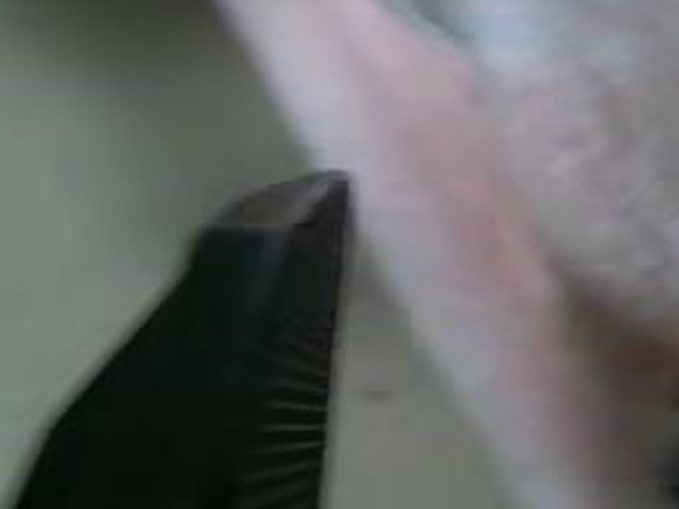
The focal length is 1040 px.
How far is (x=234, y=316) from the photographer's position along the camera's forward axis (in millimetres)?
75

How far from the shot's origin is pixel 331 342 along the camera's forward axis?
9.0 centimetres

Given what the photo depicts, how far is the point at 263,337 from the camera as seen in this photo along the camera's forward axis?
7.3 cm

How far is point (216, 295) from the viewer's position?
3.03 inches

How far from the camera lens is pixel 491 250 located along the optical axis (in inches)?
4.41

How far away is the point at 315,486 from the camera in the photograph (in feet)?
0.276

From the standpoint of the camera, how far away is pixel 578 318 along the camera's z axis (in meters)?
0.105

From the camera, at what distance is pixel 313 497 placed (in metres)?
0.083

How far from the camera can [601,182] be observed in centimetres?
10.2
